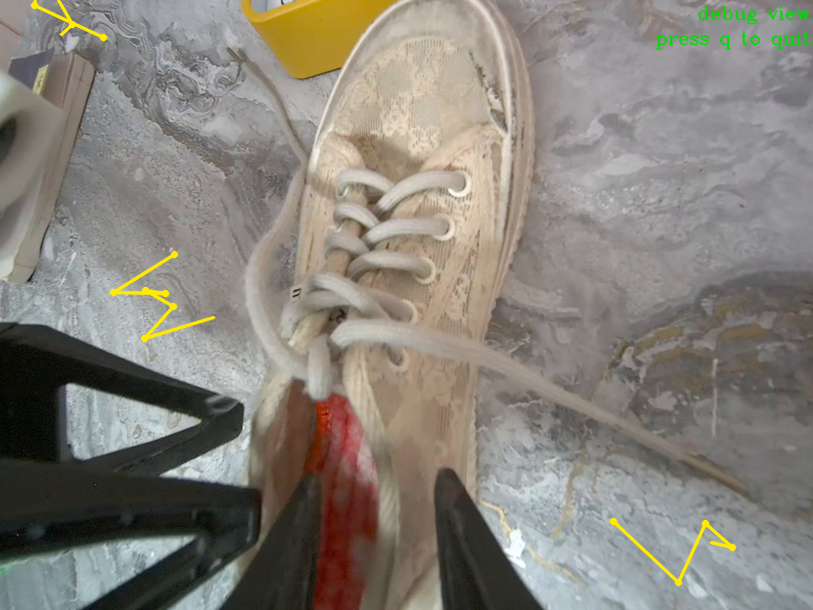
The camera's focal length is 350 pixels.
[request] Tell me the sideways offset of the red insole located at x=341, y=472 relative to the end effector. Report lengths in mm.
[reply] left: 12 mm
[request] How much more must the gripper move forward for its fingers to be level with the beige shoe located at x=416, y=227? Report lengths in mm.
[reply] 63 mm
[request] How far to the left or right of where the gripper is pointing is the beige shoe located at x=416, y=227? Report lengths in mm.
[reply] right: 12 mm
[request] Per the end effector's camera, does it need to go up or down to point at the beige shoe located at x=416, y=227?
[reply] up
